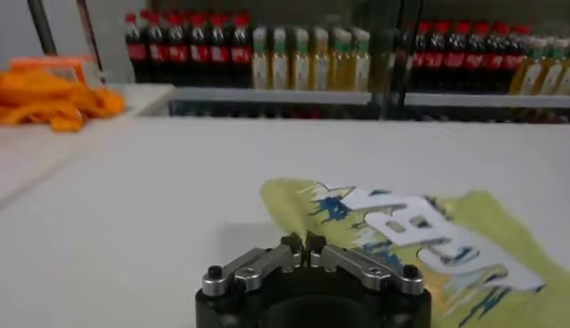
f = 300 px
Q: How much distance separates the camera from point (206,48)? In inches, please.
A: 39.9 inches
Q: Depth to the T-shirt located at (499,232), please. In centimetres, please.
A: 29.6 centimetres
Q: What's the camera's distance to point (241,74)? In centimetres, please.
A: 106.6 centimetres
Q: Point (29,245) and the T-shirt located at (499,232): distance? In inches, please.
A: 18.1 inches
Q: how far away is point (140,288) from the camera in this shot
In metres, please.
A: 0.236 metres
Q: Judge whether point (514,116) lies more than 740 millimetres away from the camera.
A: Yes
